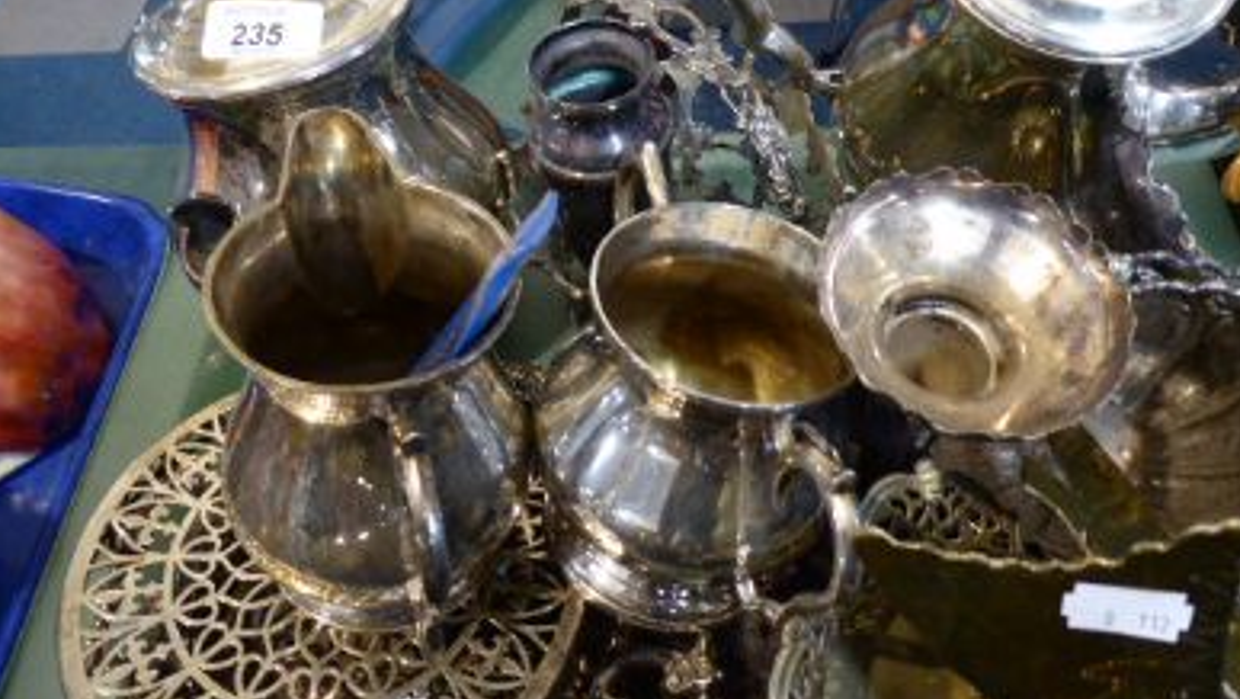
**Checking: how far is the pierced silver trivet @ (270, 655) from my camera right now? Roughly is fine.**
57 cm

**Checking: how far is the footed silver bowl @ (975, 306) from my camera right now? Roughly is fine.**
53 cm

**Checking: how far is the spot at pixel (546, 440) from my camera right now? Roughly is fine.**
54 cm

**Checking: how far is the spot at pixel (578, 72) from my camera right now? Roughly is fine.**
64 cm

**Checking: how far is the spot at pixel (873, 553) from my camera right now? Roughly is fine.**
45 cm

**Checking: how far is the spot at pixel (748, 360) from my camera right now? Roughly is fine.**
56 cm

